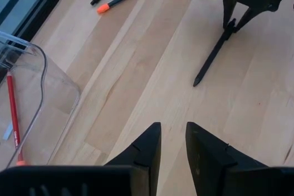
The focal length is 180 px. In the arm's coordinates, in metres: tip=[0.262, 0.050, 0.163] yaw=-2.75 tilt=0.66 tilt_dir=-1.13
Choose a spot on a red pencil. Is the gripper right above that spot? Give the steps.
Red pencil: at (12, 106)
Going straight down, the gripper lands at: (168, 148)
Offset right in the picture ≈ -0.261 m
Offset up in the picture ≈ 0.069 m
Picture right, in the arm's axes = (cos(yaw), sin(yaw)) = (cos(-2.75), sin(-2.75)) = (-0.924, -0.382)
Picture up, in the arm's axes = (-sin(yaw), cos(yaw)) = (0.382, -0.924)
Move = offset right × picture right + offset up × picture up = -0.261 × (-0.924, -0.382) + 0.069 × (0.382, -0.924) = (0.268, 0.036) m
Target = tip + move = (0.262, 0.050) + (0.268, 0.036) = (0.530, 0.086) m
Distance to move = √(0.268² + 0.036²) = 0.270 m
Lined up (within 0.02 m)? 0.270 ≥ 0.02, so no
